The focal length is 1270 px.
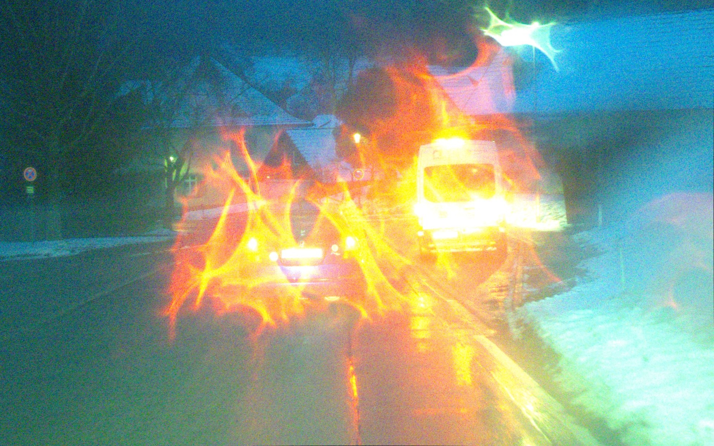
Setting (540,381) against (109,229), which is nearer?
(540,381)

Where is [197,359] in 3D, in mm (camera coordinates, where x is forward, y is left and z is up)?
(12549, 1551, -1382)

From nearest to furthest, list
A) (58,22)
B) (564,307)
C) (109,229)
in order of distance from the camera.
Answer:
(564,307) < (58,22) < (109,229)

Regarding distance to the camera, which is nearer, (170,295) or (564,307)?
(564,307)

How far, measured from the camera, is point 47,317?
1929cm

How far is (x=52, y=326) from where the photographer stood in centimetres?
1774

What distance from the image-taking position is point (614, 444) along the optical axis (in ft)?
25.7

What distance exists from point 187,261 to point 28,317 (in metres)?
3.99

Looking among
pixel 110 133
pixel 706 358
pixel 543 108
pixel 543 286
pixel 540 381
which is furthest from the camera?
pixel 543 108

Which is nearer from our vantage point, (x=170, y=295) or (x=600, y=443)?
(x=600, y=443)

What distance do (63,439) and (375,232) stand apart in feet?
27.3

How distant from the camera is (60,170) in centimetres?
3961

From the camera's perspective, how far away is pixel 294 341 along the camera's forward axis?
1395 cm

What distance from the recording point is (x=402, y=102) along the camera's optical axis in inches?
2800

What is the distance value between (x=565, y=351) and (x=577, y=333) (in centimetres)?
95

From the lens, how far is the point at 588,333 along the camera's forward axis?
1194 cm

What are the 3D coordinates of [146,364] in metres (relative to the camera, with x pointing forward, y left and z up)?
(12.81, 2.10, -1.46)

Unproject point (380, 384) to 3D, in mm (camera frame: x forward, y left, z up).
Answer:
(10405, -208, -1351)

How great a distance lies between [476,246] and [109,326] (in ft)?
43.2

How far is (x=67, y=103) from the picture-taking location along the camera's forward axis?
40.2 metres

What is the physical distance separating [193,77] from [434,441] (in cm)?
3665

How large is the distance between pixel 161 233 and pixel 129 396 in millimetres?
45216

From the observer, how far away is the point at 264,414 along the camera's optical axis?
9.21 m
